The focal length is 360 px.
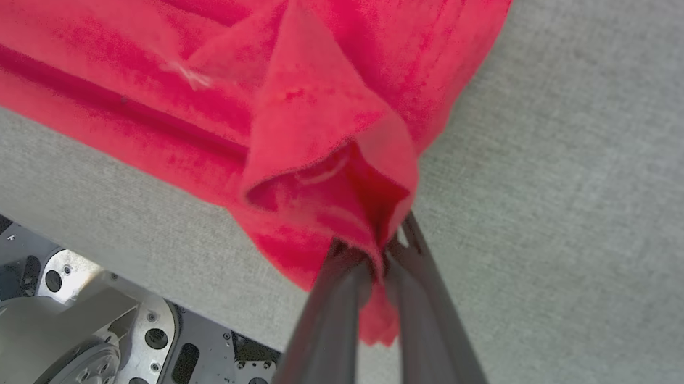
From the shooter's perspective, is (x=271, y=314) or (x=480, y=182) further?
(x=271, y=314)

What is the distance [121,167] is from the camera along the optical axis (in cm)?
15.3

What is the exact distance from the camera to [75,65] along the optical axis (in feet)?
0.440

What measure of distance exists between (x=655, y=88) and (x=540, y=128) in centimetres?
3.7

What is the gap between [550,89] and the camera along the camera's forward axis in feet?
0.343

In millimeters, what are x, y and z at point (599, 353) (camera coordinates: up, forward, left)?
(-61, 124, -96)

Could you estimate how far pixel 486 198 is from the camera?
118 mm

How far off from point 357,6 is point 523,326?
0.127 m

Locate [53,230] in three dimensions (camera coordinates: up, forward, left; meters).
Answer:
(-0.018, 0.177, 0.137)

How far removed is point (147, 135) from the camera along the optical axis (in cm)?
13.9

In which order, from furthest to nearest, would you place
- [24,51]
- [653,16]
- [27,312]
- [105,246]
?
[27,312], [105,246], [24,51], [653,16]

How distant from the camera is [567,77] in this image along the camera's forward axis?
0.337ft

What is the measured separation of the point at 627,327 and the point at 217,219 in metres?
0.162

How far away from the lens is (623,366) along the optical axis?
12.2 centimetres

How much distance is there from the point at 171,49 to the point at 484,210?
12.0 cm

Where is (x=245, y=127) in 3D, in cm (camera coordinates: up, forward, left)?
(2.3, 12.8, 3.4)

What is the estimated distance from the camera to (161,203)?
0.154 meters

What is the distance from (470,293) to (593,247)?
4.6cm

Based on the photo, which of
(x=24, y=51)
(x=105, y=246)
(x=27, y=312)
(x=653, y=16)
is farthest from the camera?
(x=27, y=312)

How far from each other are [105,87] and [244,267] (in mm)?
87

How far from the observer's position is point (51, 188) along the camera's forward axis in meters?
0.164

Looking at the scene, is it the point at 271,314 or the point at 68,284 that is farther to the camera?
the point at 68,284
